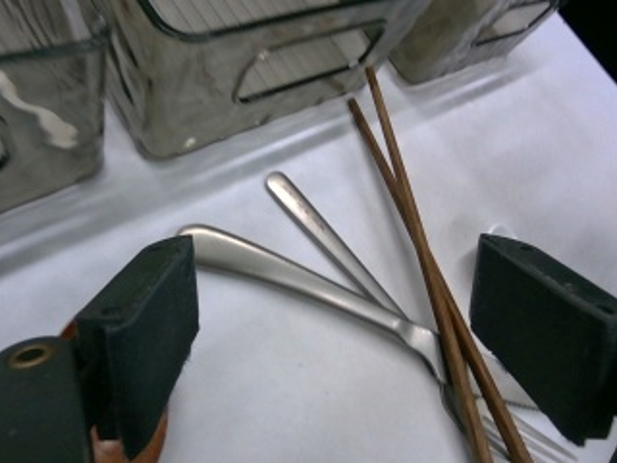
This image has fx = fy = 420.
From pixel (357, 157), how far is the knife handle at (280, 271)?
Around 8.9 cm.

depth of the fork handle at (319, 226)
20.8 cm.

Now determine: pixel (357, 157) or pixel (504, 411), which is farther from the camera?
I think pixel (357, 157).

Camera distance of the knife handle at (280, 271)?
Depth: 18.8 cm.

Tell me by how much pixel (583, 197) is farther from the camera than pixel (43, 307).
17.4 cm behind.

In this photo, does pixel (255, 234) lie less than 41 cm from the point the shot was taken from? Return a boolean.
True

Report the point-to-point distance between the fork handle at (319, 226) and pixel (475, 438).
It comes to 12.0 cm.

